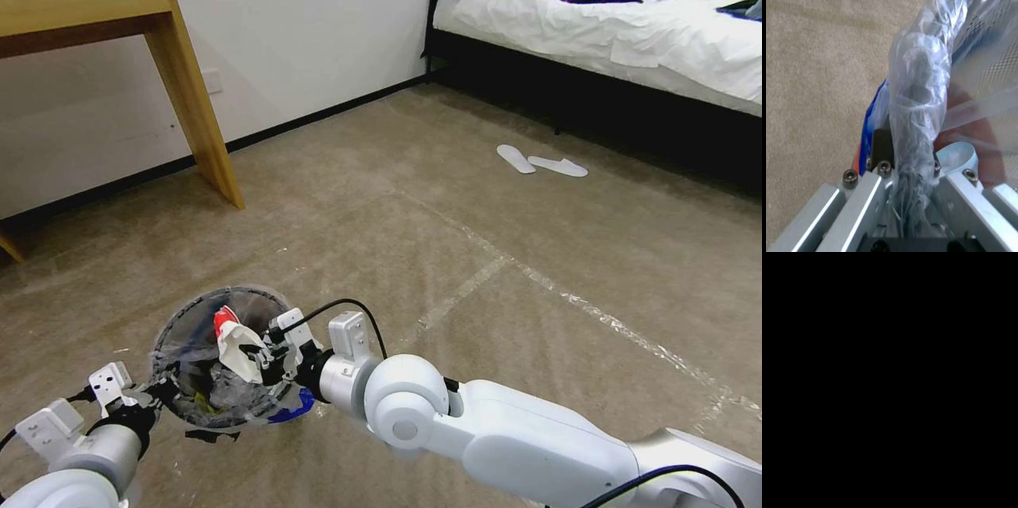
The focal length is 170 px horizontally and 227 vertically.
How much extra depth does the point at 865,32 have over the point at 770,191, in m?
about 0.316 meters

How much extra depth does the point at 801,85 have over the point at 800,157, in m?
about 0.069 meters

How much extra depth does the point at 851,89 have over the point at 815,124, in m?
about 0.091 meters

